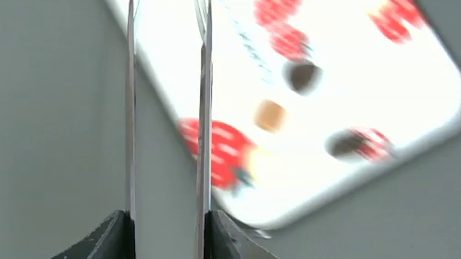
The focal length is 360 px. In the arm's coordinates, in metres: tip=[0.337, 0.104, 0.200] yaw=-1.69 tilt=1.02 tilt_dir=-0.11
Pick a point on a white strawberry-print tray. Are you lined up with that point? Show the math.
White strawberry-print tray: at (338, 83)
Where the gripper would land, going straight down: (170, 220)
Offset right in the image ≈ 0.158 m
Offset up in the image ≈ 0.129 m
Image right, in the arm's axes = (cos(yaw), sin(yaw)) = (cos(-1.69), sin(-1.69)) = (-0.119, -0.993)
Image up, in the arm's axes = (-sin(yaw), cos(yaw)) = (0.993, -0.119)
Move = offset right × image right + offset up × image up = 0.158 × (-0.119, -0.993) + 0.129 × (0.993, -0.119) = (0.109, -0.172) m
New position = tip + move = (0.337, 0.104) + (0.109, -0.172) = (0.446, -0.068) m
Length of the move = √(0.109² + (-0.172)²) = 0.204 m
Lined up (within 0.02 m)? 0.204 ≥ 0.02, so no
